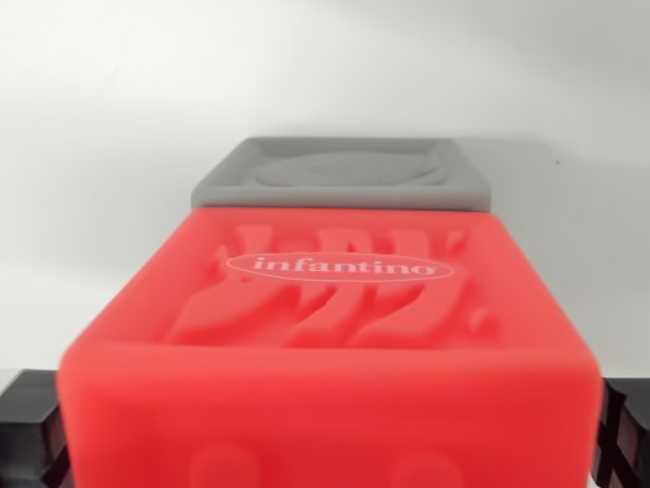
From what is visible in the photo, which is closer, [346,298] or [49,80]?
[346,298]

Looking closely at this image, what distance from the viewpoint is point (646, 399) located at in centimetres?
10.0

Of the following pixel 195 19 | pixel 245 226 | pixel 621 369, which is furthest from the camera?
pixel 621 369

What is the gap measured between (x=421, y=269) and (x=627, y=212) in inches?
3.83

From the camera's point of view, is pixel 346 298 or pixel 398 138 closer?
pixel 346 298

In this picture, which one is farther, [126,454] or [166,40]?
[166,40]

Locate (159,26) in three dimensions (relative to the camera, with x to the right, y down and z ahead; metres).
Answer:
(-0.041, -0.054, 0.155)

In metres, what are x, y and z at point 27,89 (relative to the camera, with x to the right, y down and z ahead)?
(-0.075, -0.039, 0.162)

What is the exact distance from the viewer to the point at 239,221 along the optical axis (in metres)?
0.107

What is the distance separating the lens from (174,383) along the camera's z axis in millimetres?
66

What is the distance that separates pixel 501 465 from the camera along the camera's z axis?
68 mm

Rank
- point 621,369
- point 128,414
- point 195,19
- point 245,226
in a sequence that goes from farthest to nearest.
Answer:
point 621,369, point 195,19, point 245,226, point 128,414

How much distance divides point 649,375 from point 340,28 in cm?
12.8

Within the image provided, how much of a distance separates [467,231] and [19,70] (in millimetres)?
123

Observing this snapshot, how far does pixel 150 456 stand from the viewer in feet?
0.227

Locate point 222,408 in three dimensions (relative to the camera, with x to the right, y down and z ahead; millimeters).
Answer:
(-11, 17, 67)

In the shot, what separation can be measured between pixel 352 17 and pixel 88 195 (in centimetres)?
8.4

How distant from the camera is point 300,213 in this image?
111mm

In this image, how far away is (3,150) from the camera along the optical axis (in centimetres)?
16.8

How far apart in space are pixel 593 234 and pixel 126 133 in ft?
0.413

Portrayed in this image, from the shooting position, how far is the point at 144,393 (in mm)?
66

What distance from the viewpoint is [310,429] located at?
0.221 ft

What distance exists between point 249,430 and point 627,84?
132 millimetres
